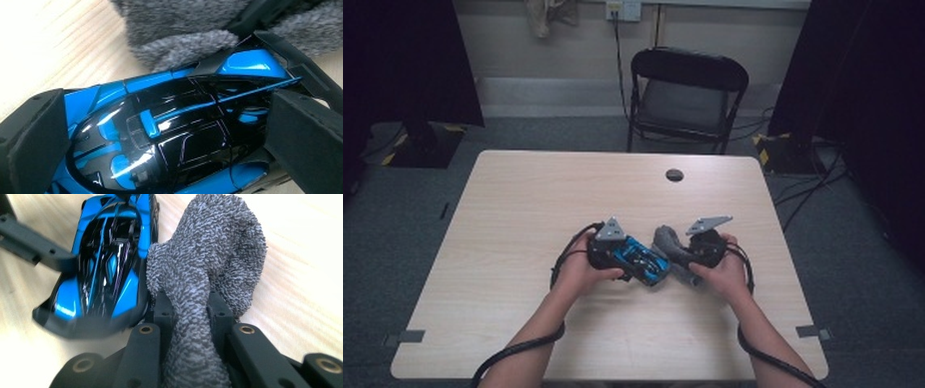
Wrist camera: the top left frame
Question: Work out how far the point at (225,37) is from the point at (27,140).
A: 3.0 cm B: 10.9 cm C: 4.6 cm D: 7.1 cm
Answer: B

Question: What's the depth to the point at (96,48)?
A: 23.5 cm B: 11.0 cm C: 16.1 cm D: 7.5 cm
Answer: C

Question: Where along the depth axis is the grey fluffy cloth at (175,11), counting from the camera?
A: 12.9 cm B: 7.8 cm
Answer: A

